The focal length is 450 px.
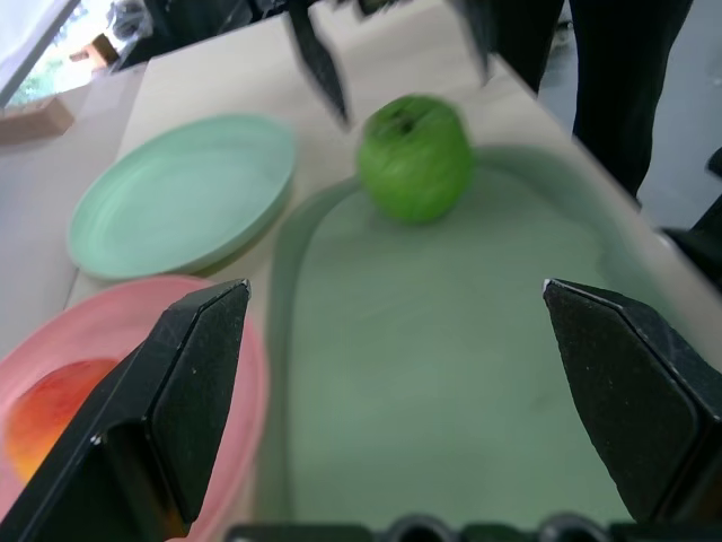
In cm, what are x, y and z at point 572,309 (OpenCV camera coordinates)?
(4.3, 0.8, 8.9)

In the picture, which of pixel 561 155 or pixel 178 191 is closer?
pixel 561 155

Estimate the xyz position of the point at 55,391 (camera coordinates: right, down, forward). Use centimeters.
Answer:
(-14.9, 5.9, 21.7)

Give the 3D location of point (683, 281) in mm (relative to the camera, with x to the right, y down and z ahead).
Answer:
(158, 5, 216)

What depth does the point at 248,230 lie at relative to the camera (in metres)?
0.29

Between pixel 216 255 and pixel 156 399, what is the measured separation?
23.9 cm

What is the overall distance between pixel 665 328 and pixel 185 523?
0.08 m

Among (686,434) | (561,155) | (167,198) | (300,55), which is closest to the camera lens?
(686,434)

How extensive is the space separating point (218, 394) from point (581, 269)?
20.9 centimetres

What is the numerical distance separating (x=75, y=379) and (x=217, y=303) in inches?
7.24

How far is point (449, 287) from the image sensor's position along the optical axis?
0.25 meters

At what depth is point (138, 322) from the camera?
0.936ft

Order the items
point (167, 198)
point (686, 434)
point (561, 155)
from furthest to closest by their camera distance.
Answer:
point (167, 198), point (561, 155), point (686, 434)

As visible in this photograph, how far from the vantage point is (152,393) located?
0.06 metres

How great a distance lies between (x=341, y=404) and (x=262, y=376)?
0.04m

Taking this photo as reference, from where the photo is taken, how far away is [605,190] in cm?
26.4

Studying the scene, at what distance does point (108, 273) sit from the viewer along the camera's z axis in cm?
31.4

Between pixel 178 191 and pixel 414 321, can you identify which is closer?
pixel 414 321

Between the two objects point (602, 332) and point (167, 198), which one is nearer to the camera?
point (602, 332)

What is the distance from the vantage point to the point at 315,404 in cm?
22.3

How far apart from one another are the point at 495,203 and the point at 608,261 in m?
0.07

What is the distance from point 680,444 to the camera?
0.06 m

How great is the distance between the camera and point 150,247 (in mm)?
339
